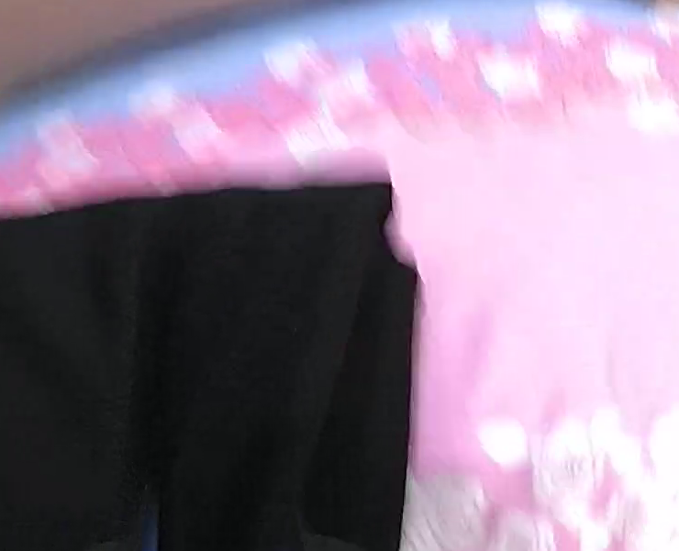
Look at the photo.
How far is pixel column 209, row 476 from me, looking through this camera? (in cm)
16.0 centimeters
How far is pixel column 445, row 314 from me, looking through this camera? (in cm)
20.4 centimeters
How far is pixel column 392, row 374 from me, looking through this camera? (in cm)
18.5 centimeters
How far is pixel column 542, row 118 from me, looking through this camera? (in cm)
28.5 centimeters
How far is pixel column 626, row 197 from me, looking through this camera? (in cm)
23.4 centimeters
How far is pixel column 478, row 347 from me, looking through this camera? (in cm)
19.1 centimeters
